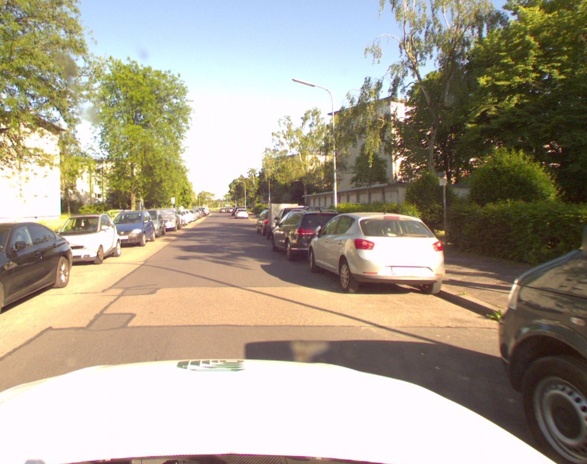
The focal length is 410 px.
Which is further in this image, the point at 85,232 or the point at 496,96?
the point at 496,96

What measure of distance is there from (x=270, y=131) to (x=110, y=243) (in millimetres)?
46382

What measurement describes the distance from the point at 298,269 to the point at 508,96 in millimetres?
29974

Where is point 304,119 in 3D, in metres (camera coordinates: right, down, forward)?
(1.15, -15.91, 59.56)

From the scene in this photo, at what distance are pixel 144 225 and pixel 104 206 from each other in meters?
44.7

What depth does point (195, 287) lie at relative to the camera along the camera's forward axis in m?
7.69

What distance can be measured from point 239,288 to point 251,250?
711cm

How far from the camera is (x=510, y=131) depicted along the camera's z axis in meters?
33.1

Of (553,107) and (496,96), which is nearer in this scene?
(496,96)

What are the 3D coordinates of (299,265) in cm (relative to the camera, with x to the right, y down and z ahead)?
(4, 87, 1123)

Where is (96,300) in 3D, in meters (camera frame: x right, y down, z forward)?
(-3.34, 1.18, 6.52)

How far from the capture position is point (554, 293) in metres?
2.85

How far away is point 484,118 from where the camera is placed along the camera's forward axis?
37582mm

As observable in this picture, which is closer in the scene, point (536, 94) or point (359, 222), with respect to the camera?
point (359, 222)

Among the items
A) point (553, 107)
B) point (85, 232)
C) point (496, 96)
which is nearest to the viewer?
point (85, 232)

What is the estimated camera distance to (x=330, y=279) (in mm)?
9084

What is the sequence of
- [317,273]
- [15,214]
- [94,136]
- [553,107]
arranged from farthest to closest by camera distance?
[94,136] > [15,214] > [553,107] > [317,273]

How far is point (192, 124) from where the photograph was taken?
179 feet

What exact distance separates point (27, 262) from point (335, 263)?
568cm

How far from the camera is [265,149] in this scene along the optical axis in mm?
61605

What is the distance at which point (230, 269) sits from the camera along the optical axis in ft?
32.7

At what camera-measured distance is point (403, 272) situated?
7.58 meters

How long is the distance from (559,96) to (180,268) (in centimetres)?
3203
